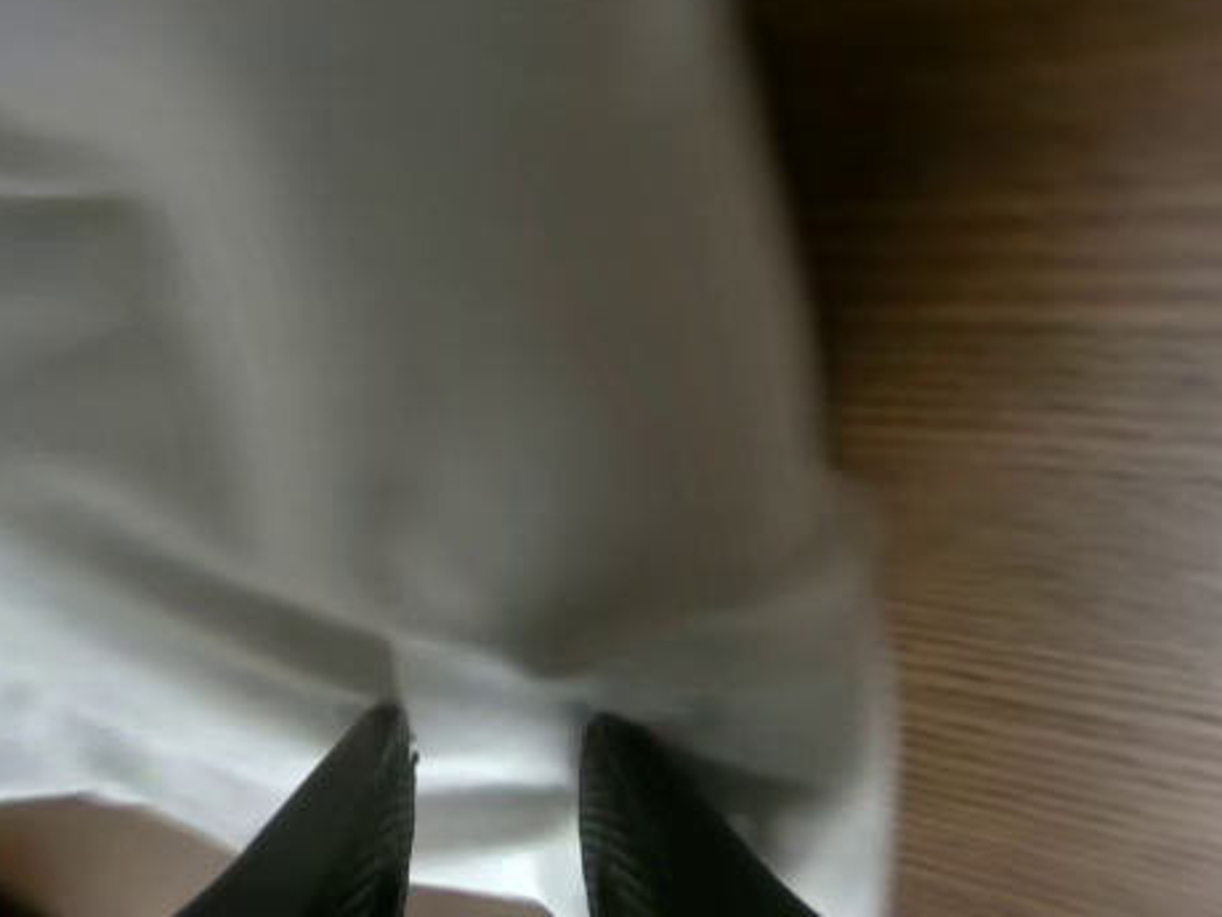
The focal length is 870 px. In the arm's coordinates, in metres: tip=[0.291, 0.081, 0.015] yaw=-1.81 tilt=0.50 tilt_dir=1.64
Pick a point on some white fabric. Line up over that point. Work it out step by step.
White fabric: at (240, 269)
Going straight down, the gripper lands at: (568, 631)
Error right in the image ≈ -0.045 m
Error up in the image ≈ 0.041 m
Image right, in the arm's axes = (cos(yaw), sin(yaw)) = (cos(-1.81), sin(-1.81)) = (-0.237, -0.972)
Image up, in the arm's axes = (-sin(yaw), cos(yaw)) = (0.972, -0.237)
Move = error right × image right + error up × image up = -0.045 × (-0.237, -0.972) + 0.041 × (0.972, -0.237) = (0.051, 0.034) m
Goal = tip + move = (0.291, 0.081) + (0.051, 0.034) = (0.342, 0.115) m
Distance to move = √(0.051² + 0.034²) = 0.061 m
Already lined up (within 0.02 m)? 0.061 ≥ 0.02, so no
